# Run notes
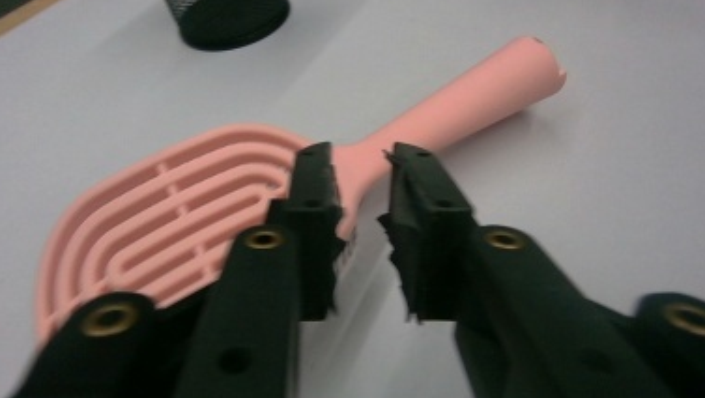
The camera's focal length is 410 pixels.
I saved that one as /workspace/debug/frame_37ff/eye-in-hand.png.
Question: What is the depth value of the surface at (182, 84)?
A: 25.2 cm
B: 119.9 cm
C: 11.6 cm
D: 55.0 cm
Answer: A

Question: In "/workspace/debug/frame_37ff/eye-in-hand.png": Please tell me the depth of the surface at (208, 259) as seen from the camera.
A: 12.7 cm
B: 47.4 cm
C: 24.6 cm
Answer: A

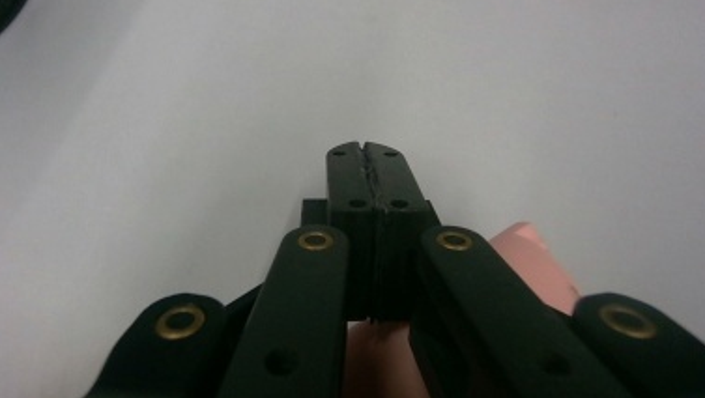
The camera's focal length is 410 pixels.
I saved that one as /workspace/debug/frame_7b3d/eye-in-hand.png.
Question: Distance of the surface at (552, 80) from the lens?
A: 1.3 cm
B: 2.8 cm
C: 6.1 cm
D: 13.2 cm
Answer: D

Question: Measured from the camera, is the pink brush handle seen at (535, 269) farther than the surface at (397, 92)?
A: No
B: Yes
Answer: A

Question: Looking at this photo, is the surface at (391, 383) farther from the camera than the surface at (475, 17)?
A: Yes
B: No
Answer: B

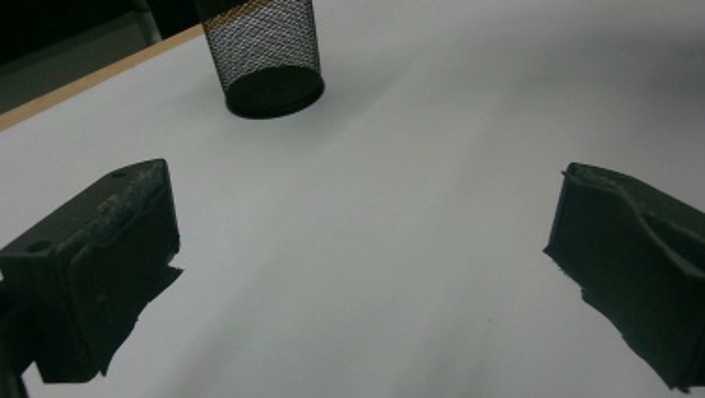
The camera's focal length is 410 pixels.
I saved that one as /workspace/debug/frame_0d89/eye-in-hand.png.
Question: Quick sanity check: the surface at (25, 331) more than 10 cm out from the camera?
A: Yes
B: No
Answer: B

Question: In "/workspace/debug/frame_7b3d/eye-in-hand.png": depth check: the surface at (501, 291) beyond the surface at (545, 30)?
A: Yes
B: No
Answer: B

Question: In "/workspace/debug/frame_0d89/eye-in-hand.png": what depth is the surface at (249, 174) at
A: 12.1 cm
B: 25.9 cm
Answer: B

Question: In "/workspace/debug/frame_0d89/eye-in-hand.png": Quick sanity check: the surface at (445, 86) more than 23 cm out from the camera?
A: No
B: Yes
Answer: B

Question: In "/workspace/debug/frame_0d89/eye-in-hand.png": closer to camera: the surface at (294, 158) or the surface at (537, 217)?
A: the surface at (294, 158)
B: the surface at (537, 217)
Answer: B

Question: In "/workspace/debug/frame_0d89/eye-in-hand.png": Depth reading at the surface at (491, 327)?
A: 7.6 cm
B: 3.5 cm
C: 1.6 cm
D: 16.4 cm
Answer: D

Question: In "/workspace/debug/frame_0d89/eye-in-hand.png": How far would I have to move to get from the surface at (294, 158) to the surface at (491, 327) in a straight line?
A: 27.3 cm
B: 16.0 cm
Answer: B

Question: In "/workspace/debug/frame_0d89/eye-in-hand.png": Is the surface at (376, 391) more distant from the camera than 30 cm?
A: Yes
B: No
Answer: B

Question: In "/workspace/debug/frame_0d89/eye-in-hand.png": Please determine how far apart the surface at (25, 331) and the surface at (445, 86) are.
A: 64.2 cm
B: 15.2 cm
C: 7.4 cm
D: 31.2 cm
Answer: D

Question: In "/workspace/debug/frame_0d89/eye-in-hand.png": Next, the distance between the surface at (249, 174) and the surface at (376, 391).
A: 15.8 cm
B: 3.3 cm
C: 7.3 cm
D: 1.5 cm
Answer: A

